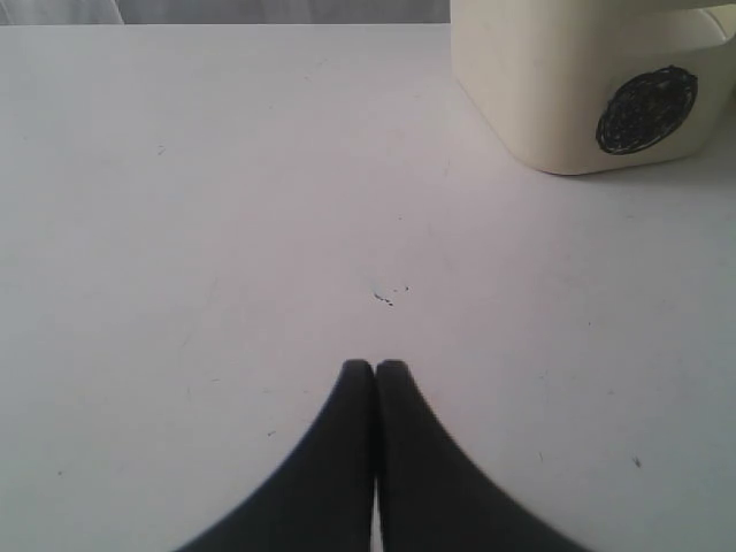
Q: Please give distance of the surface at [561, 416] from the circle bin at pixel [587, 93]. Answer in cm. Leave out the unit.
A: 20.8
Q: Is the surface at [167, 372] more distant from the camera than 10 cm?
A: yes
Q: How far off is the surface at [530, 216] from whoever took this picture in cm? Leave out the unit.
A: 38.7
Q: Compute the norm of the vector from the surface at [382, 113] to the surface at [167, 372]. Answer in cm. Leave out the unit.
A: 31.6
